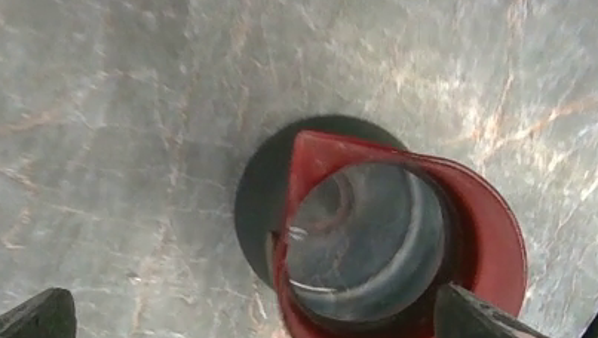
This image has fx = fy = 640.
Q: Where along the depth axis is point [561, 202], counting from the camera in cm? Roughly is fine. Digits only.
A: 32
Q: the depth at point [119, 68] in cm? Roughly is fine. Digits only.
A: 29
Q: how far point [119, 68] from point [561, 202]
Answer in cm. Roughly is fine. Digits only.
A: 22
